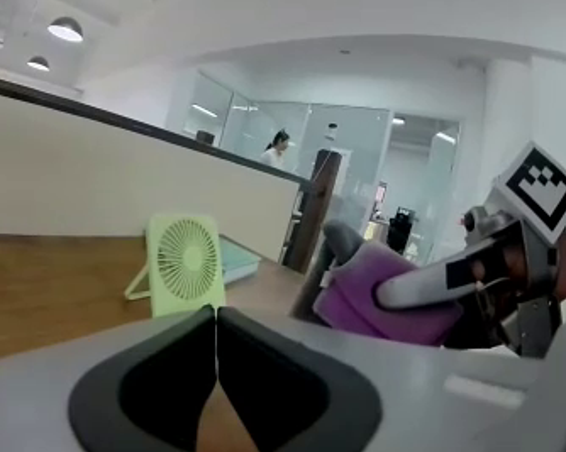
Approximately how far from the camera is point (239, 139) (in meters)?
4.43

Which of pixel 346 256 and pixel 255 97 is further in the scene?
pixel 255 97

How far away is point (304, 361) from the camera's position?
0.08 metres

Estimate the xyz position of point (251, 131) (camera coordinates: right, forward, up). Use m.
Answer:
(-0.521, 4.352, 1.697)

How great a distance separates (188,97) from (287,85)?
1.70 m

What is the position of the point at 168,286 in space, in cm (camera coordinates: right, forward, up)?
(-14.3, 30.5, -8.2)

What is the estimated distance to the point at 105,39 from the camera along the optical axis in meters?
3.42

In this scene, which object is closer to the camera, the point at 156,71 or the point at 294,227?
the point at 294,227

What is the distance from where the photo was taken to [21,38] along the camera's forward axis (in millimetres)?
2403

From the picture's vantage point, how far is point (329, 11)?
180.3 cm

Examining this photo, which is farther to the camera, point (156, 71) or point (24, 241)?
point (156, 71)

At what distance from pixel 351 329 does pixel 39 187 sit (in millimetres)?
541

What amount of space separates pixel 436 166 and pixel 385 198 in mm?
970

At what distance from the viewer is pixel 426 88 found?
10.502 feet

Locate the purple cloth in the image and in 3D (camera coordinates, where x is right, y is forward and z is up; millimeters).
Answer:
[358,292], at (64, 220, -56)

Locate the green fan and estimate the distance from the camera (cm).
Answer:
[187, 266], 33.5 cm

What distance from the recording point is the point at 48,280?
276mm

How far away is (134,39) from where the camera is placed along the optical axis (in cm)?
303.1

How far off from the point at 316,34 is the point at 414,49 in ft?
2.74
